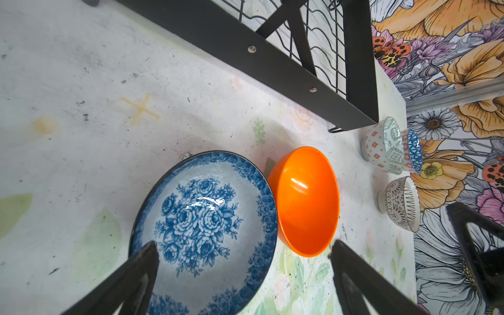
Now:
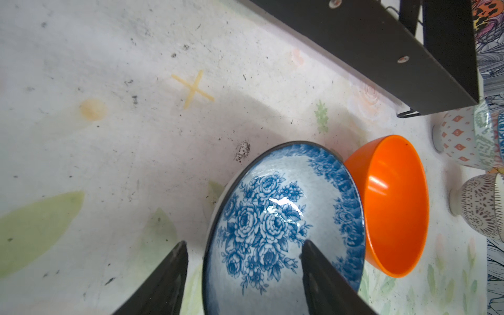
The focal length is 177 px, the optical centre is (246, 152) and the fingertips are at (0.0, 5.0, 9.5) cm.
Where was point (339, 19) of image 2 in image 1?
[257, 61]
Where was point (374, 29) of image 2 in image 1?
[285, 69]
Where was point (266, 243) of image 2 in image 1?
[203, 236]
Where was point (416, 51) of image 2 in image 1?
[319, 84]
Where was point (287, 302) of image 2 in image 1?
[216, 281]
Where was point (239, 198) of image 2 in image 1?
[177, 198]
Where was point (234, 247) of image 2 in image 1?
[172, 239]
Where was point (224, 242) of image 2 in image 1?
[162, 234]
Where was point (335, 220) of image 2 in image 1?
[258, 213]
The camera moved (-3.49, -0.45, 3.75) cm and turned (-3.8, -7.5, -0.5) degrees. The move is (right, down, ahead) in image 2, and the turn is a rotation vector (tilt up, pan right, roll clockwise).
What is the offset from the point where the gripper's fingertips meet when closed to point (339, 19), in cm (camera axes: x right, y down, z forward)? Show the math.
Match in image 1: (257, 61)
Lens distortion: small
Without the rotation = (257, 61) rotated by (3.8, 7.5, 0.5) degrees = (282, 44)
Parallax in x = 282 - 339 = -57 px
Pixels from centre = 282 - 246 = 36 px
Depth = (focal length * move right - pixels from centre * move ahead) / parallax = (177 * (-3.49) - 36 * 3.75) / (-57) = (-617.73 - 135) / (-57) = -752.73 / (-57) = 13.2 cm
Right of the camera: about 7.0 cm
Down from the camera: about -9.3 cm
Offset = (right, down, depth) - fingertips = (7.0, -9.3, 13.2) - (0.0, 5.0, 9.5) = (7.0, -14.3, 3.7) cm
Between the fingers? no
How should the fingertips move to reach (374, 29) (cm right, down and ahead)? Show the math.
Match in image 1: (285, 69)
Lens distortion: small
Without the rotation = (285, 69) rotated by (3.8, 7.5, 0.5) degrees = (313, 51)
Parallax in x = 313 - 374 = -61 px
Pixels from centre = 313 - 246 = 67 px
Depth = (focal length * move right - pixels from centre * move ahead) / parallax = (177 * (-3.49) - 67 * 3.75) / (-61) = (-617.73 - 251.25) / (-61) = -868.98 / (-61) = 14.2 cm
Right of the camera: about 10.3 cm
Down from the camera: about -9.2 cm
Offset = (right, down, depth) - fingertips = (10.3, -9.2, 14.2) - (0.0, 5.0, 9.5) = (10.3, -14.2, 4.7) cm
Between the fingers? no
